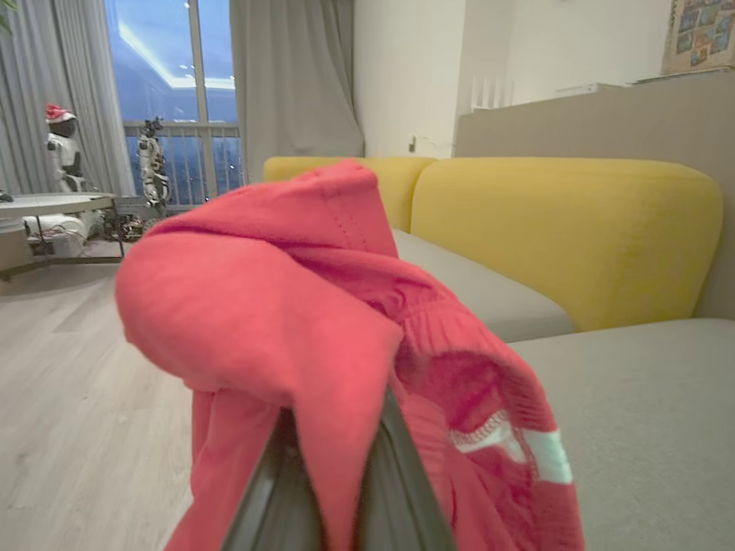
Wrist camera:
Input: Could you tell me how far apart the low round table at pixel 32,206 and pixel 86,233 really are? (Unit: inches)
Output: roughly 49.7 inches
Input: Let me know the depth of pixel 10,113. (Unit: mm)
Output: 2737 millimeters, roughly.
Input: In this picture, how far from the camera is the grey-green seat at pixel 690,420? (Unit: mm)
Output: Somewhere near 505 millimeters.
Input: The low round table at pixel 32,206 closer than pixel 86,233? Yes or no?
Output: Yes.
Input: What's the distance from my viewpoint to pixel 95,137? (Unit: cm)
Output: About 308.7 centimeters.
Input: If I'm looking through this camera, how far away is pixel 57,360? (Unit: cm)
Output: It's roughly 124.7 centimeters from the lens.
